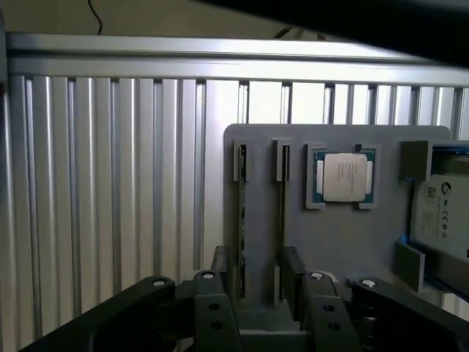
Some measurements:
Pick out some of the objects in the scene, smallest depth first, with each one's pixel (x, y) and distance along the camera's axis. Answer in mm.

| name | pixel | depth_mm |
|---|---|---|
| computer processor chip | [344, 177] | 252 |
| gray plastic tray | [344, 241] | 271 |

